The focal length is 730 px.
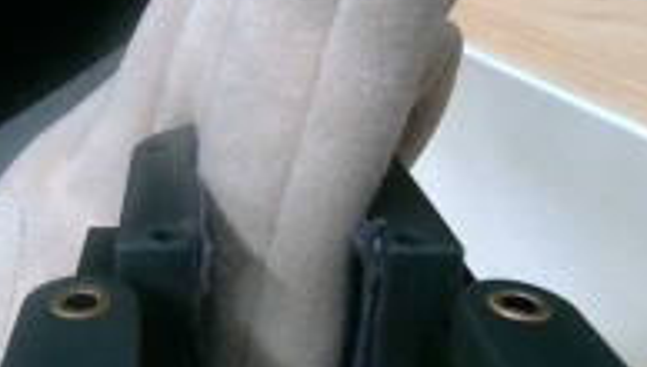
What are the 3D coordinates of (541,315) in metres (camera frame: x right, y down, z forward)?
(0.020, 0.012, 0.073)

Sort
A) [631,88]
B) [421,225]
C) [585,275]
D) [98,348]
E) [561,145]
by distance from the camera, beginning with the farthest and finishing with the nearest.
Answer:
[631,88] > [585,275] > [561,145] > [421,225] > [98,348]

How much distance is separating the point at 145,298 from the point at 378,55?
3.6 centimetres

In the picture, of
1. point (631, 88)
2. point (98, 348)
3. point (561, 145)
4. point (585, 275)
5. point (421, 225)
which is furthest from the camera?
point (631, 88)

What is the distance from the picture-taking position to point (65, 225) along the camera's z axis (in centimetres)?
12.7

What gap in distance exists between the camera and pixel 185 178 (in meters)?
0.09

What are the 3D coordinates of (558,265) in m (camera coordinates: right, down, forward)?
(0.079, 0.028, 0.271)

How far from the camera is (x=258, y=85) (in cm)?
8.3

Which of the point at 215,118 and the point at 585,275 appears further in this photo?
the point at 585,275

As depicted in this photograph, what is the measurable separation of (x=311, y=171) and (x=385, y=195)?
11 mm

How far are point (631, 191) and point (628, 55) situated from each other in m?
0.23

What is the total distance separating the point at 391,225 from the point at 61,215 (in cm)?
7.3

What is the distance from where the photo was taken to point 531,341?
0.07 m

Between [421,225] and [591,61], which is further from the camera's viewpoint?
[591,61]

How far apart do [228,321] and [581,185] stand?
0.17m

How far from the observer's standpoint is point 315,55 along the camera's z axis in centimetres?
8.2

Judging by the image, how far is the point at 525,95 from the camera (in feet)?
0.73

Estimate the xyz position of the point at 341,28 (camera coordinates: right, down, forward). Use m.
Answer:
(0.002, -0.017, 0.081)

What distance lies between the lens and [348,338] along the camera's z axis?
87 mm

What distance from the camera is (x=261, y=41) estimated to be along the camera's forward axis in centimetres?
8.3

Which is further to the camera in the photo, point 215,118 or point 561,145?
point 561,145

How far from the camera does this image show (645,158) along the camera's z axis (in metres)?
0.20

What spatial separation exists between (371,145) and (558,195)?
0.17 metres
